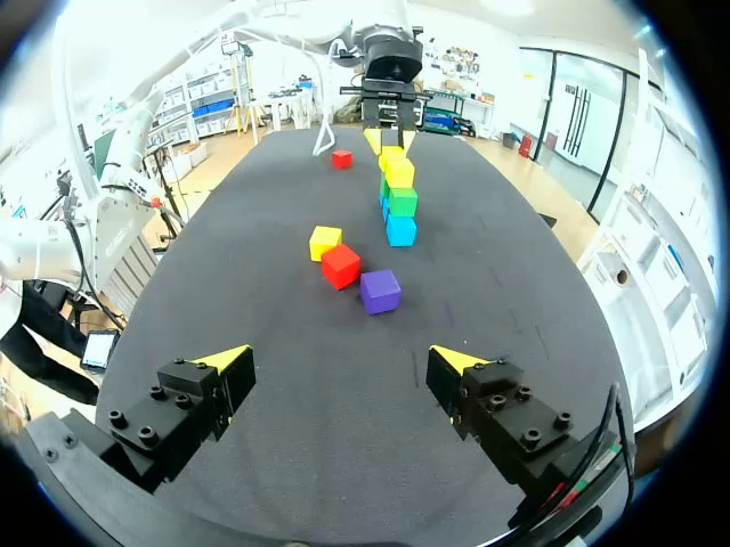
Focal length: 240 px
The depth of pixel (280,238) is 31.1 centimeters.
The depth of the purple cube @ (381,291) is 21.6 centimeters.
The depth of pixel (454,244) is 30.7 centimeters.
The depth of pixel (270,92) is 212.5 centimeters.
